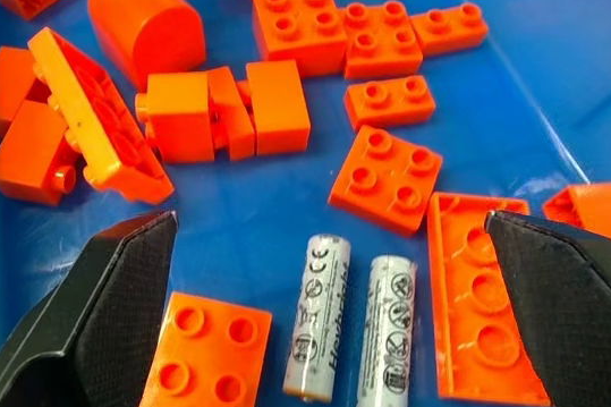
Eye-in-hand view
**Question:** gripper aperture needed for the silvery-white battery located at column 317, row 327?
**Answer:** 1.3 cm.

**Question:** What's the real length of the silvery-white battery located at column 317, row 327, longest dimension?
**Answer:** 5.1 cm.

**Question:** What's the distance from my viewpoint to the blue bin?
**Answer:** 18.1 cm.

